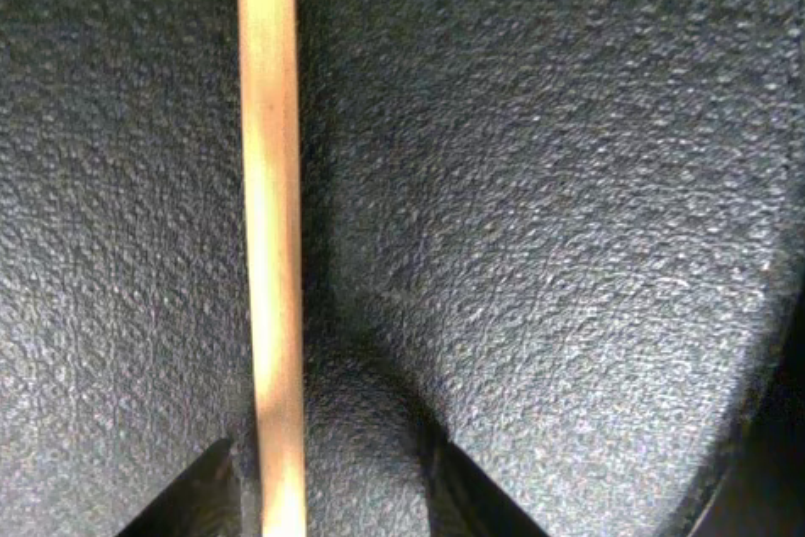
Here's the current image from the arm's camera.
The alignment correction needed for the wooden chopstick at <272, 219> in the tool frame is 8 millimeters to the left and 45 millimeters up.
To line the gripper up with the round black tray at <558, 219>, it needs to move 35 millimeters to the right.
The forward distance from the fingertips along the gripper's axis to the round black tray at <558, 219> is 8 millimeters.
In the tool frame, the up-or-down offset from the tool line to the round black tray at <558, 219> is 43 millimeters up.
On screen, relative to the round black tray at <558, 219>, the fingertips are lower.
